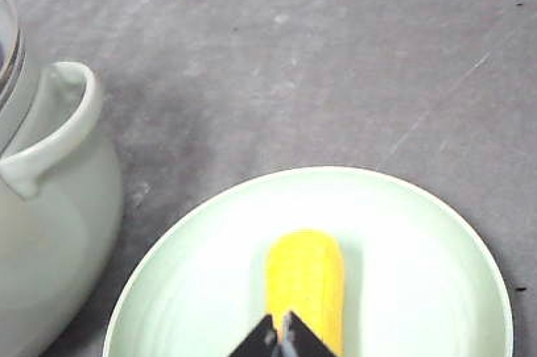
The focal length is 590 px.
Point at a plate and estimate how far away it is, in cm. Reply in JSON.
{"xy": [429, 297], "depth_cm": 30.5}
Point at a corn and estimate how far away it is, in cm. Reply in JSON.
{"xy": [306, 275], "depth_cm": 28.7}
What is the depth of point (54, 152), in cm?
26.8
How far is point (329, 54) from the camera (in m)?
0.46
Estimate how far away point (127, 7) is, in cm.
57.5
